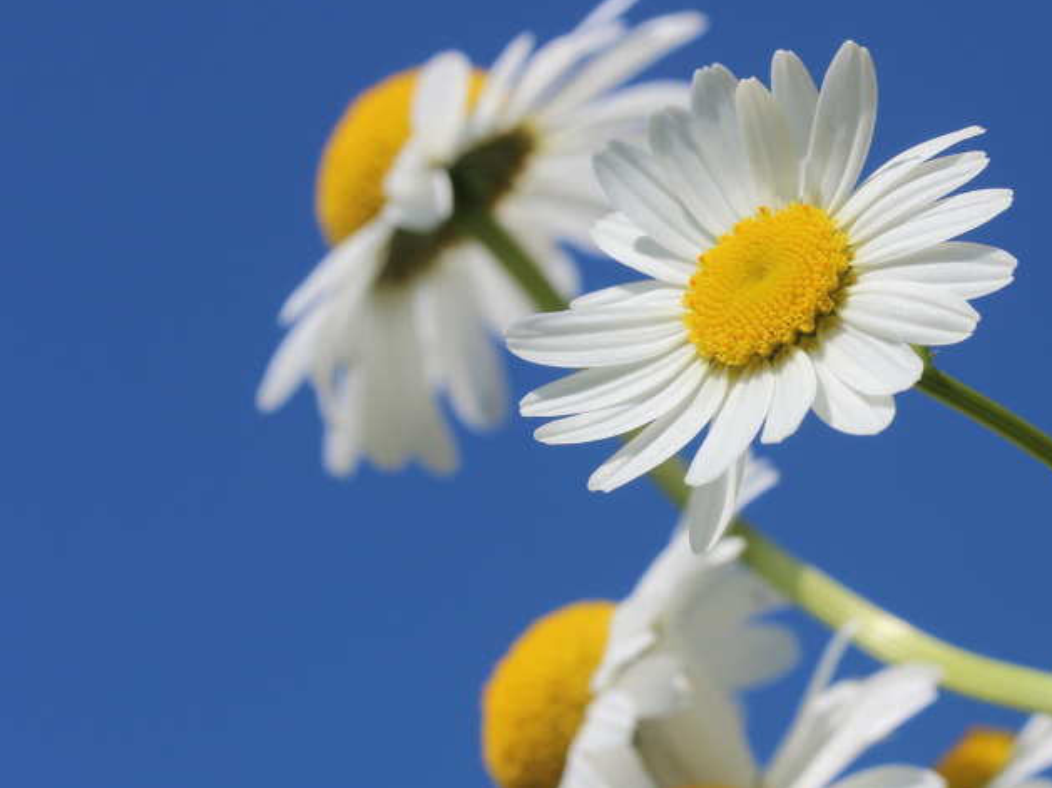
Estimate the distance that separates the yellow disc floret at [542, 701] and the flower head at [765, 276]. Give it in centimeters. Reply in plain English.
7.2 cm
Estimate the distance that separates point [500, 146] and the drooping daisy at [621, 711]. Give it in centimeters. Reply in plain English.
7.9 cm
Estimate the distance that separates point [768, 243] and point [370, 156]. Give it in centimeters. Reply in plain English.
11.4 cm
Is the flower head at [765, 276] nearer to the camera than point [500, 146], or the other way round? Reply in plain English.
The flower head at [765, 276] sits closer.
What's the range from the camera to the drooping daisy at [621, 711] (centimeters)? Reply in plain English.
Roughly 24.6 cm from the viewpoint.
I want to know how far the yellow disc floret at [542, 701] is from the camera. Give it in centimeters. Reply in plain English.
That's 26.4 cm.
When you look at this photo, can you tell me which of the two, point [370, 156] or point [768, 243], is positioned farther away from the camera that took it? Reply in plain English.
Point [370, 156] is the more distant one.
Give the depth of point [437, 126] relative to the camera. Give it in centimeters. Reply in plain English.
Approximately 29.1 cm.
